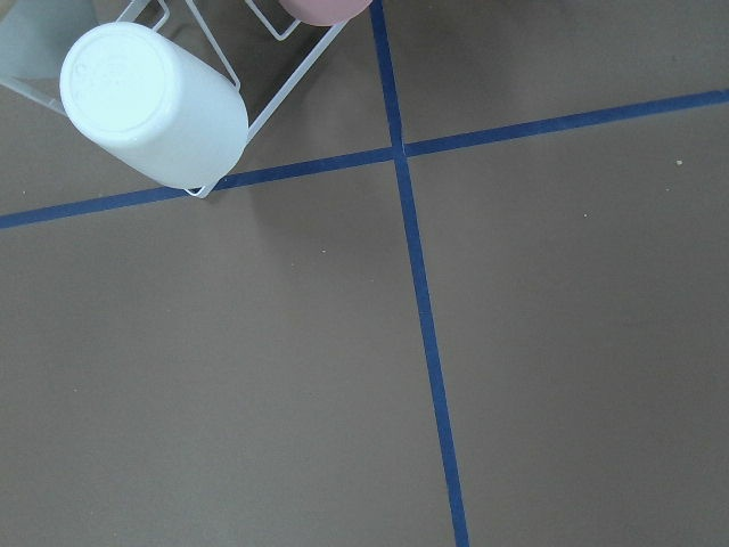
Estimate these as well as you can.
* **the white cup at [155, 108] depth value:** 0.236 m.
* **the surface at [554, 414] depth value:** 0.387 m.
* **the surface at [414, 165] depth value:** 0.388 m.
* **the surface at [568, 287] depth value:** 0.384 m.
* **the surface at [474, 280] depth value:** 0.388 m.
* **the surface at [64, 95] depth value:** 0.237 m.
